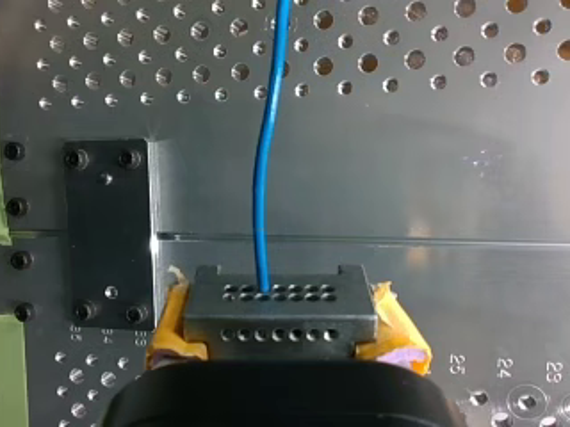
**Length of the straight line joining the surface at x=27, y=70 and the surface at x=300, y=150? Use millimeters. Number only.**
155

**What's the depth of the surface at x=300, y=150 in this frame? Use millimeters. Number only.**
254

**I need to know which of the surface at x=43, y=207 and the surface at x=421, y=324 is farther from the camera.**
surface at x=43, y=207

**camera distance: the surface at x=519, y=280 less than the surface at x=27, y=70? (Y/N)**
Y

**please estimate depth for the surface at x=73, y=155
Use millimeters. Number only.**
278

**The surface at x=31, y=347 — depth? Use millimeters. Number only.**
302

